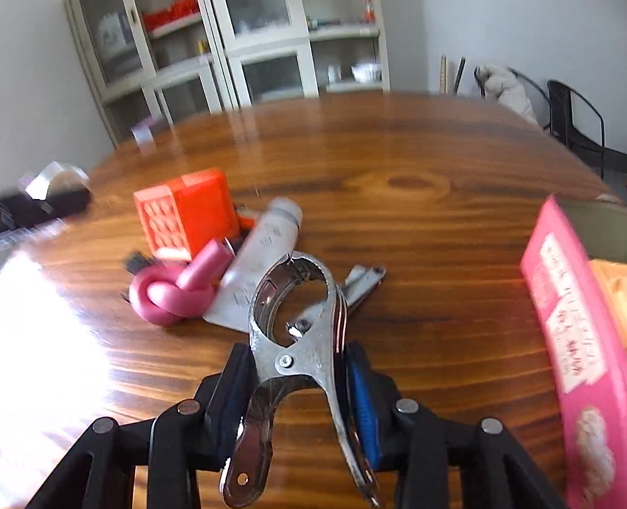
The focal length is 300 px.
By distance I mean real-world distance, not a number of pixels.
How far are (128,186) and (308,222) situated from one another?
0.319 meters

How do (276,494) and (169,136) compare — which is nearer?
(276,494)

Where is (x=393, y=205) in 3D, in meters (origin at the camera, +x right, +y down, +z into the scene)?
(0.067, -0.041, 0.240)

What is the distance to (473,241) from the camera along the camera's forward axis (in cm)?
19.7

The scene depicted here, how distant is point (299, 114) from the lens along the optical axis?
483 mm

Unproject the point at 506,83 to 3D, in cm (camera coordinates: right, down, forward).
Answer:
(111.1, -99.1, 120.7)

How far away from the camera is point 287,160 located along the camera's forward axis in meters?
0.333

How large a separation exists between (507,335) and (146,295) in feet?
0.736

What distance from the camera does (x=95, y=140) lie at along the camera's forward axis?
131.0 centimetres

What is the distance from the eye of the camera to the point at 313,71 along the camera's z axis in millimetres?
1302

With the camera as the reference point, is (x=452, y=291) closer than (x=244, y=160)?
Yes

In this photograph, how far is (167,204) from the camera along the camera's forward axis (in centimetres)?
18.0

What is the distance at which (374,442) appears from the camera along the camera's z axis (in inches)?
2.50

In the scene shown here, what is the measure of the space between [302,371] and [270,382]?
0.012 metres

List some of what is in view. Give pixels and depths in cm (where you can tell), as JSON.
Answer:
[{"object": "orange cube", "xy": [187, 211], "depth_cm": 18.2}, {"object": "pink box", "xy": [585, 359]}, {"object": "small metal clip", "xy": [364, 283], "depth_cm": 17.4}, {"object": "knotted pink foam tube", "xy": [177, 293], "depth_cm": 16.2}, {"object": "grey tube", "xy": [259, 263], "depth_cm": 18.2}, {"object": "metal spring clamp", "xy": [296, 345], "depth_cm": 10.2}]

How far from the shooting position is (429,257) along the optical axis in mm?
191

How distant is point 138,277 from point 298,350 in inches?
5.55

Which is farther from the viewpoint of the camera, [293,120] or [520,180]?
[293,120]
